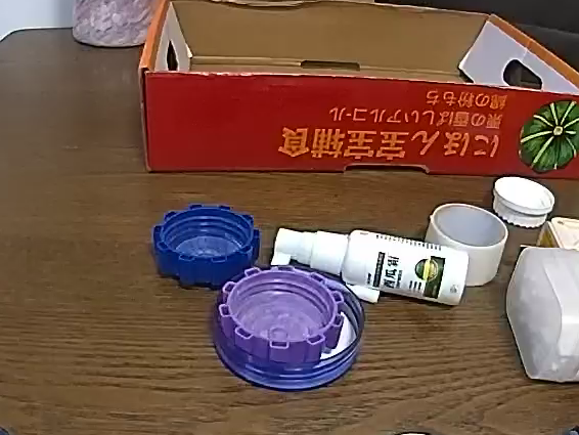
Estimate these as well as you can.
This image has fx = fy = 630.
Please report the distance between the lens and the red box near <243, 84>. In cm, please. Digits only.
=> 37.2
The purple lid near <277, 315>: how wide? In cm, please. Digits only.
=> 5.3
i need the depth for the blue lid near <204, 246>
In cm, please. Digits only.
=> 31.7
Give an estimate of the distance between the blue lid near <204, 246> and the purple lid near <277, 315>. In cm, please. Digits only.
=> 6.7
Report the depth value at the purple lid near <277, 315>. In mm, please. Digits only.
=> 270
